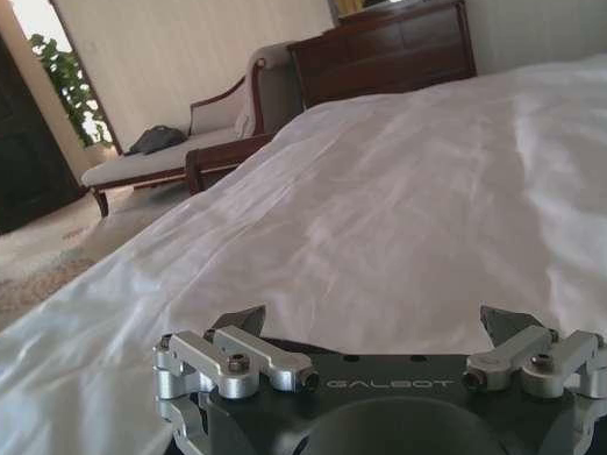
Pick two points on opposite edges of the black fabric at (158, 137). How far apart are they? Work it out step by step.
Real size ≈ 42.3 cm
Edge pixels: (132, 146), (180, 130)
Size in pixels = √((180 − 132)² + (146 − 130)²) = 51 px
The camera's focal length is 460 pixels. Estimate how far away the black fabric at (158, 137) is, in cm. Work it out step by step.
Distance from the camera = focal length × real size ÷ size in pixels = 460 × 42.3 ÷ 51 = 381.5 cm
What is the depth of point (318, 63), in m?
3.002
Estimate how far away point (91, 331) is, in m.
0.524
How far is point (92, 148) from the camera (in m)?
4.928
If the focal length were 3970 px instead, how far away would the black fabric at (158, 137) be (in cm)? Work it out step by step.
Distance from the camera = focal length × real size ÷ size in pixels = 3970 × 42.3 ÷ 51 = 3292.8 cm
